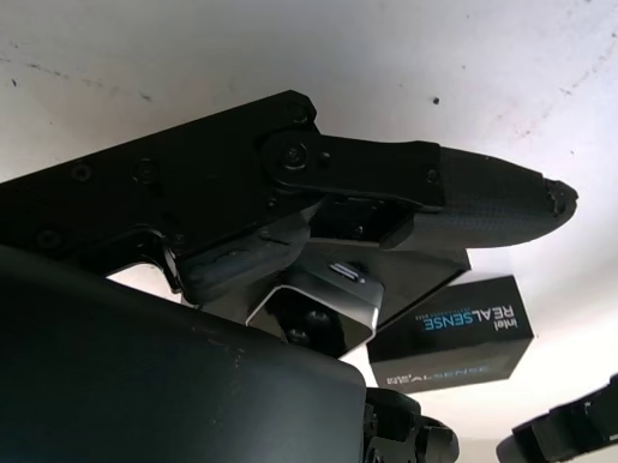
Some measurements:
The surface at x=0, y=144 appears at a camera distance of 0.156 meters.
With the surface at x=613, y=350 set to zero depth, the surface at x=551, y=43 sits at -0.288 meters.
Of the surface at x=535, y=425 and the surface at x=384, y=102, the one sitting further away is the surface at x=535, y=425.
